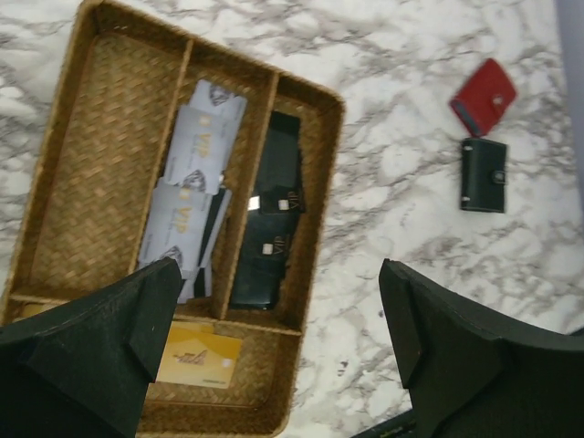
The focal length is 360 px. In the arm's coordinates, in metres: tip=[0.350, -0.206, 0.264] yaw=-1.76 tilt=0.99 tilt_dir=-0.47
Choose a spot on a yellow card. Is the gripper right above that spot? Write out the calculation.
Yellow card: pixel (199, 358)
Going straight down, the gripper lands at: (199, 255)
Error right in the picture ~ 0.002 m
Error up in the picture ~ -0.107 m
Picture right, in the arm's axes = (cos(yaw), sin(yaw)) = (cos(-1.76), sin(-1.76)) = (-0.188, -0.982)
Picture up, in the arm's axes = (-sin(yaw), cos(yaw)) = (0.982, -0.188)
Move = error right * picture right + error up * picture up = 0.002 * (-0.188, -0.982) + (-0.107) * (0.982, -0.188) = (-0.105, 0.018) m
Target = tip + move = (0.350, -0.206) + (-0.105, 0.018) = (0.245, -0.188) m
Length of the move = sqrt((-0.105)**2 + 0.018**2) = 0.107 m
Lined up (within 0.02 m)? 0.107 >= 0.02, so no
